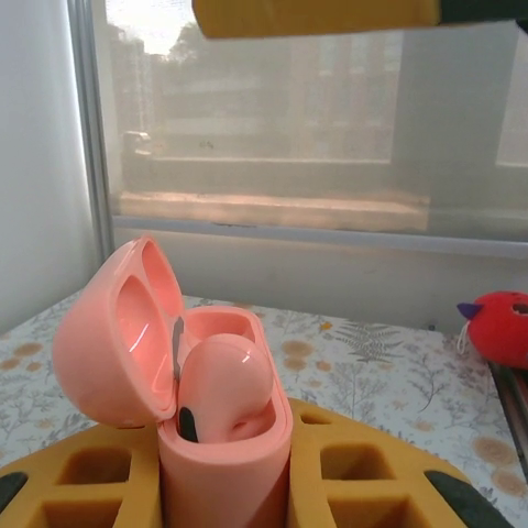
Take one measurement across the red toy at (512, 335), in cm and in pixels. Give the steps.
Real span ≈ 9.7 cm
Edges: (508, 365), (520, 292)
Span in the image = √((520 − 508)² + (365 − 292)²) = 74 px
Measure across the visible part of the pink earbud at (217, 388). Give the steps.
Real span ≈ 1.7 cm
Edges: (178, 388), (272, 388)
Span in the image = 272 − 178 = 94 px
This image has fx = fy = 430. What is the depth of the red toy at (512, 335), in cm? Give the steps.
Distance = focal length × real span ÷ span in the image = 430 × 9.7 ÷ 74 = 56.4 cm
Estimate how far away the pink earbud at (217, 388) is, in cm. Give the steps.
Distance = focal length × real span ÷ span in the image = 430 × 1.7 ÷ 94 = 7.8 cm
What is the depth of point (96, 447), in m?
0.073
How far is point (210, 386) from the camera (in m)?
0.077
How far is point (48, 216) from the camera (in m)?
0.811
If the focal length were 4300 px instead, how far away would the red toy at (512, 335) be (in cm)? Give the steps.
Distance = focal length × real span ÷ span in the image = 4300 × 9.7 ÷ 74 = 563.6 cm
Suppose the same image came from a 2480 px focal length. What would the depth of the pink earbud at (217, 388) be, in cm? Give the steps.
Distance = focal length × real span ÷ span in the image = 2480 × 1.7 ÷ 94 = 44.9 cm
